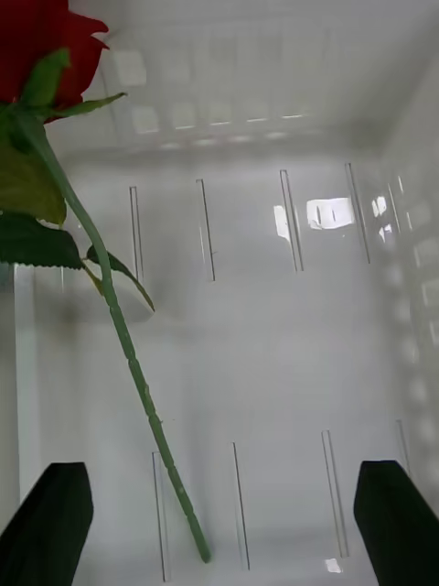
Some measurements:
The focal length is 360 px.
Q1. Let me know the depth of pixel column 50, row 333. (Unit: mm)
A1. approximately 241 mm

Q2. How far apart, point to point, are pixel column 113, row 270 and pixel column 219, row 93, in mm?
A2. approximately 130 mm

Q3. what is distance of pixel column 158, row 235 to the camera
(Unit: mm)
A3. approximately 245 mm

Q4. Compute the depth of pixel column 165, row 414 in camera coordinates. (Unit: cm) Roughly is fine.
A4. approximately 22 cm

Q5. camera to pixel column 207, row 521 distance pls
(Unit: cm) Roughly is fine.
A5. approximately 21 cm

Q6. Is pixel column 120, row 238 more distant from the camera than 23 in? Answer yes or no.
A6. no

